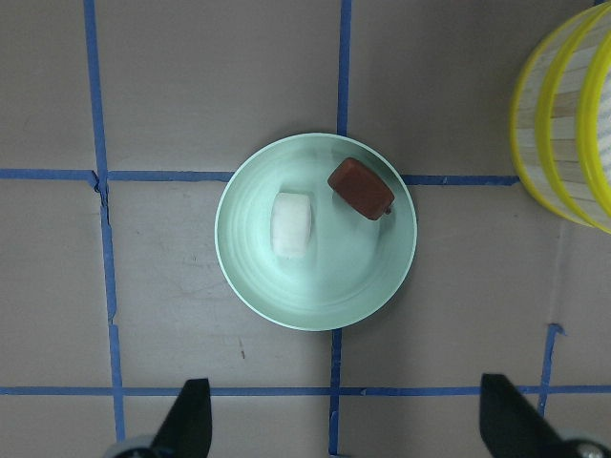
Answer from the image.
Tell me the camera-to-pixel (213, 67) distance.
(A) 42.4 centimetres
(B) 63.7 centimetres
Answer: A
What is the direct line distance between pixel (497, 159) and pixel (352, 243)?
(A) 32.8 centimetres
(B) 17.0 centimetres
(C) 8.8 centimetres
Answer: B
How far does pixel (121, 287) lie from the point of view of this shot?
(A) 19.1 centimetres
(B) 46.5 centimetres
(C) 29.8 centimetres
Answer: B
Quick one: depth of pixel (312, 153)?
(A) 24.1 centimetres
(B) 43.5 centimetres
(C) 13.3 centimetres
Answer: B
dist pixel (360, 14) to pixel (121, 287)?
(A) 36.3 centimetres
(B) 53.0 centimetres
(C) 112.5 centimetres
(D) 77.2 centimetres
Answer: A
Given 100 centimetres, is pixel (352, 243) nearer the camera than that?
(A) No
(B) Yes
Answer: B
